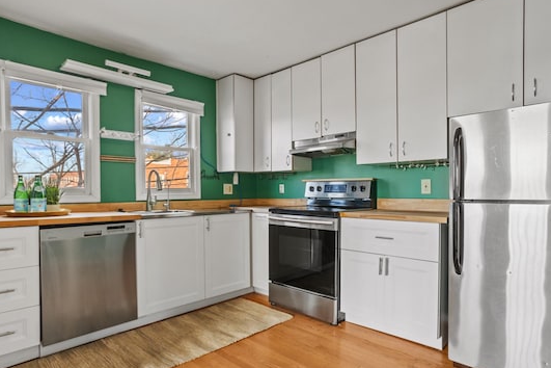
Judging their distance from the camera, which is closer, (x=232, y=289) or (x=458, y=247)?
(x=458, y=247)

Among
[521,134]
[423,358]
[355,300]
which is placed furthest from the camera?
[355,300]

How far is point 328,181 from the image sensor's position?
344 cm

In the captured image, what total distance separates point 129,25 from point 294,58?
58.6 inches

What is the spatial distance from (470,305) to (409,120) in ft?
4.68

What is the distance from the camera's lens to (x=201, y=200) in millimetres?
3907

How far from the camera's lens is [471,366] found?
194 cm

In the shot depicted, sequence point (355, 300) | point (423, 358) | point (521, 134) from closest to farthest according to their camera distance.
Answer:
1. point (521, 134)
2. point (423, 358)
3. point (355, 300)

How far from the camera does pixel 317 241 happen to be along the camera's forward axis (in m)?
2.88

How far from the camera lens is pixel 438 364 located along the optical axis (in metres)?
2.08

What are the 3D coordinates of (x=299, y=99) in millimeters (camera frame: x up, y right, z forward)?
(867, 252, 3543)

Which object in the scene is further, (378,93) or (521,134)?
(378,93)

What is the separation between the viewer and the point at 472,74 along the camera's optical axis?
2329 millimetres

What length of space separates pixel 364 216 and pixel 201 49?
2.13m

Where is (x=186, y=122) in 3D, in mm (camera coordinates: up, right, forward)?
(682, -981, 3899)

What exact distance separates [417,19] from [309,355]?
2596 millimetres

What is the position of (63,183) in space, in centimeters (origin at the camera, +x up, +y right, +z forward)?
(0, -178, 301)

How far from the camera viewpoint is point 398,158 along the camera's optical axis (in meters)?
2.75

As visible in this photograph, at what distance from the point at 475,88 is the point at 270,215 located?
2002mm

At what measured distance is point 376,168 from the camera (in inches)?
126

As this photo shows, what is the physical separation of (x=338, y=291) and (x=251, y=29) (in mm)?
2255

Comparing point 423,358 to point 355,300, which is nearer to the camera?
point 423,358

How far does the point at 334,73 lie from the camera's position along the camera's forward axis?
321 cm
